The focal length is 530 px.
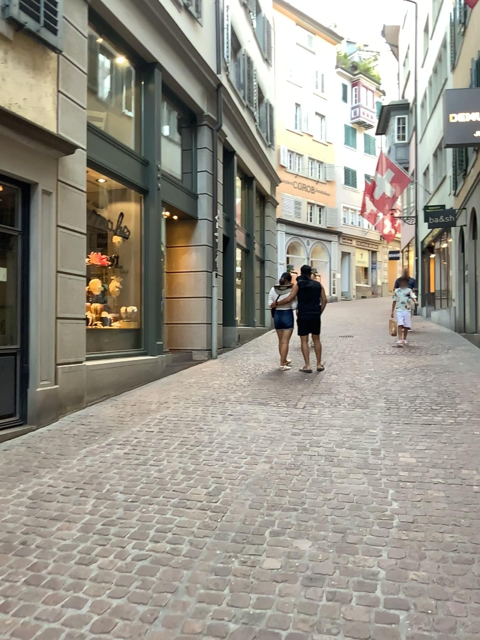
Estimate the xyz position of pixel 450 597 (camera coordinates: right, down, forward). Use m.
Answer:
(0.88, 1.19, 2.23)

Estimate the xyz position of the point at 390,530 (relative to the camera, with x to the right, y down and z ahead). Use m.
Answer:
(0.80, 1.15, 2.82)

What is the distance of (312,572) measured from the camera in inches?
95.7

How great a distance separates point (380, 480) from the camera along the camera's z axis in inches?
139

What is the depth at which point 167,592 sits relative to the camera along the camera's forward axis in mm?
2316

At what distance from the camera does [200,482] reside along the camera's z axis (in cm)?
359

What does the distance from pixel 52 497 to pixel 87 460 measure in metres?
0.69

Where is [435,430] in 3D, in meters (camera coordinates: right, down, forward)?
(1.71, 1.02, 4.66)

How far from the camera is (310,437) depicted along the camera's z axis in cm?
456

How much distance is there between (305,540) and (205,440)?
1.91m

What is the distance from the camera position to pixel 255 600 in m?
2.24

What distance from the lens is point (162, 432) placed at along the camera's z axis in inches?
187

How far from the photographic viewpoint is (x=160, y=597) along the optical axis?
228cm

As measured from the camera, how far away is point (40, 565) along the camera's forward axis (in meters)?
2.55
